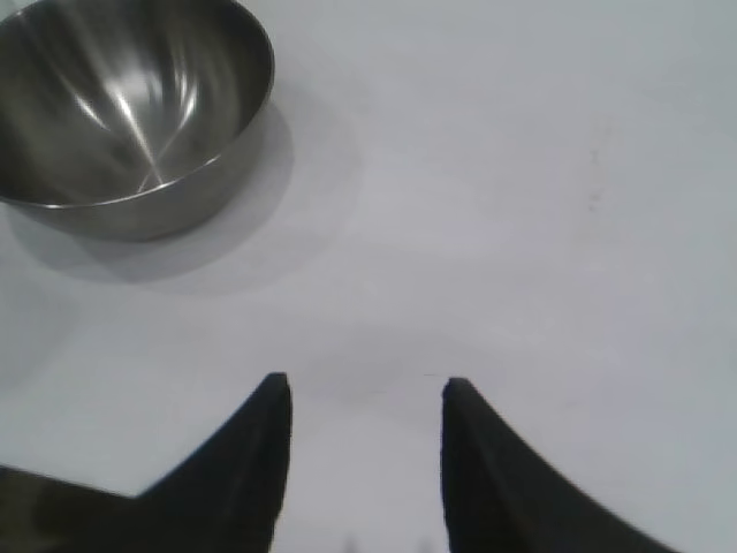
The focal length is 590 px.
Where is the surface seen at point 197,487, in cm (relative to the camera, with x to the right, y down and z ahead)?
(-2.3, 3.0, 7.8)

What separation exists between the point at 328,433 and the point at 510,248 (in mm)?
168

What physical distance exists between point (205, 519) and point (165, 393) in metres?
0.292

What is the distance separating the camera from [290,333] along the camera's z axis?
1.182 feet

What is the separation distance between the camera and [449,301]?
1.215ft

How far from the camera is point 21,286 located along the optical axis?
38.3 cm

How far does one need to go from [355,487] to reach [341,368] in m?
0.067

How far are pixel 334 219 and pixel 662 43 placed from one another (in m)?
0.324

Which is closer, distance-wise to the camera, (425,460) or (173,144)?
(425,460)

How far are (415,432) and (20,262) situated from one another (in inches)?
11.04

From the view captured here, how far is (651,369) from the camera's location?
1.128 ft

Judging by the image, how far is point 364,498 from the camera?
309 millimetres

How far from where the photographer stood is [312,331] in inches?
14.21

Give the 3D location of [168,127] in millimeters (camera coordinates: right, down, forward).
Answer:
(-154, -103, 448)

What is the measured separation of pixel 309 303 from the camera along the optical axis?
37.1 centimetres

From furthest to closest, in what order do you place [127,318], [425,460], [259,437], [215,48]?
[215,48] → [127,318] → [425,460] → [259,437]

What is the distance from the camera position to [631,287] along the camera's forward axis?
0.373 meters

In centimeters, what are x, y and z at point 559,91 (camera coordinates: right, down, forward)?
(14.8, -13.6, 47.0)

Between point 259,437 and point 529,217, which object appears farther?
point 529,217

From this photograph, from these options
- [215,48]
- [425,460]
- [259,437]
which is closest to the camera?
[259,437]

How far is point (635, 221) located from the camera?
0.400 meters

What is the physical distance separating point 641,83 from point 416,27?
0.630 feet

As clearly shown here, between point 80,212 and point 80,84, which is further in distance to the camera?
point 80,84
